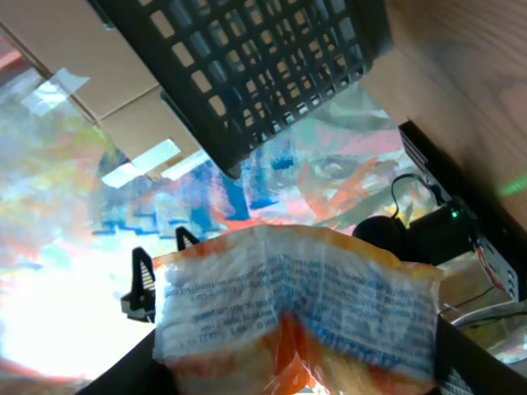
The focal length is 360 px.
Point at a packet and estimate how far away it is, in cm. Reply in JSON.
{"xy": [293, 307], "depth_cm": 7.5}
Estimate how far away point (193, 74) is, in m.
0.41
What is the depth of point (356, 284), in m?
0.08
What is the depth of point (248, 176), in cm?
102.2
